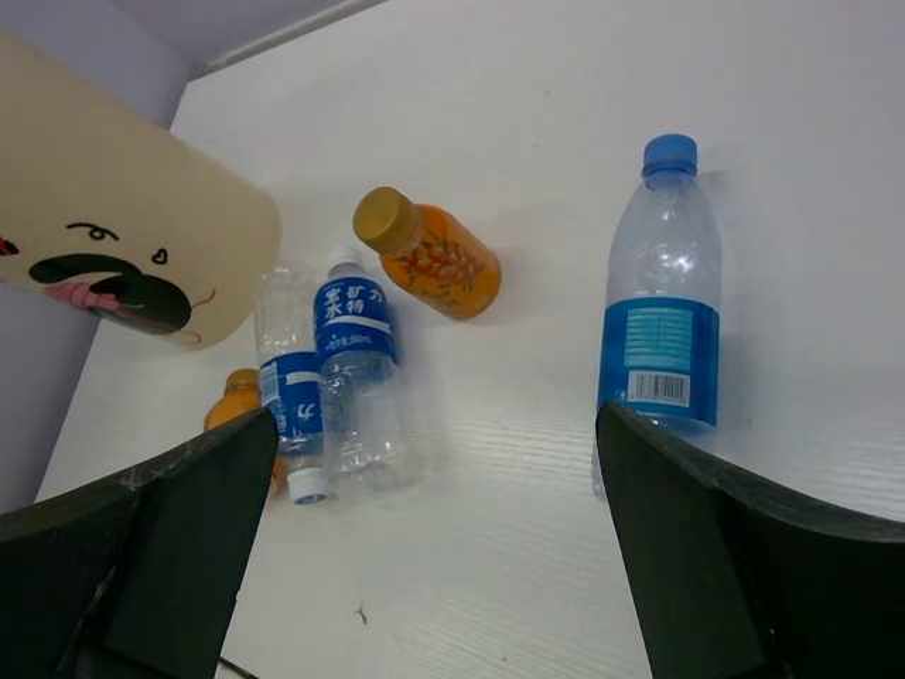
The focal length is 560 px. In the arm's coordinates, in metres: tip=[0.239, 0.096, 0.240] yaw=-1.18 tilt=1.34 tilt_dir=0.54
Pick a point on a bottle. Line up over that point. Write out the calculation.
Bottle: at (431, 255)
Where the gripper would land: (653, 511)
Offset right in the image: about -0.096 m
Offset up in the image: about 0.160 m
Image right, in the arm's axes = (cos(yaw), sin(yaw)) = (cos(-1.18), sin(-1.18)) = (0.381, -0.925)
Image up, in the arm's axes = (-sin(yaw), cos(yaw)) = (0.925, 0.381)
Move = offset right * image right + offset up * image up = -0.096 * (0.381, -0.925) + 0.160 * (0.925, 0.381) = (0.111, 0.150) m
New position = tip + move = (0.239, 0.096) + (0.111, 0.150) = (0.350, 0.246) m
Distance to move = sqrt(0.111^2 + 0.150^2) = 0.187 m
Already lined up (within 0.02 m)? 0.187 >= 0.02, so no
